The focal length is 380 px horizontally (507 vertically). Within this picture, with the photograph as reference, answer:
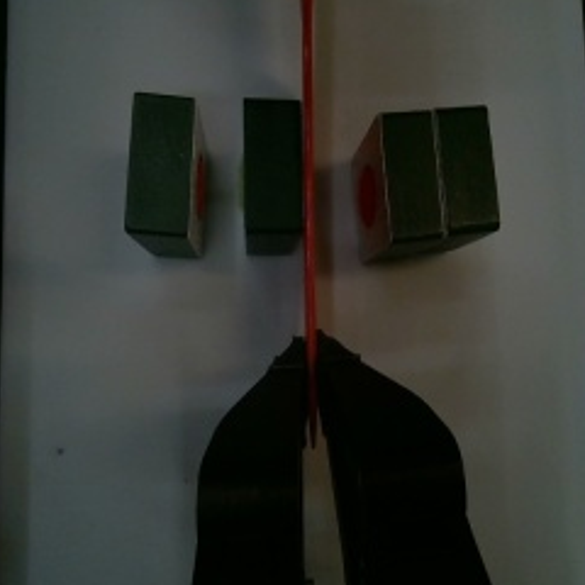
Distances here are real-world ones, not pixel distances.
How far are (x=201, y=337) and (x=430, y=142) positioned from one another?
104mm

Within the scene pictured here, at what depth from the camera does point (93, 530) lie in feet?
0.481

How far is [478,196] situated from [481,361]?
63 mm

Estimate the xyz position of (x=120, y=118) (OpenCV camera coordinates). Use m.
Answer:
(-0.075, -0.057, 0.164)

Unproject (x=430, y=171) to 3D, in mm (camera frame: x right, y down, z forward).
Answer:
(47, -31, 127)

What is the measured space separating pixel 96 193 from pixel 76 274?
27 millimetres

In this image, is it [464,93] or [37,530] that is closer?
[37,530]

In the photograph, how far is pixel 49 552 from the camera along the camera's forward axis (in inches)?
5.72

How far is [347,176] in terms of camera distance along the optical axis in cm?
16.7

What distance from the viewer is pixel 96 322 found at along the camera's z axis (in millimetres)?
155

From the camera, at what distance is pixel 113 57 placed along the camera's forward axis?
0.547 ft

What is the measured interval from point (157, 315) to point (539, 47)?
204 mm

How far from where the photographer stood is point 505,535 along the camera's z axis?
0.510 ft

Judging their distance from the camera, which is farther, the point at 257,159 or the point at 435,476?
the point at 257,159

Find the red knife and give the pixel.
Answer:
(308,149)

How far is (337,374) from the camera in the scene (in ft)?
0.342

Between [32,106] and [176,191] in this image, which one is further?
[32,106]

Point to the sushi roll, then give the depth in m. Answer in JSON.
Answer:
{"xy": [430, 174], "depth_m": 0.126}

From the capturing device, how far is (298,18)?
0.172m
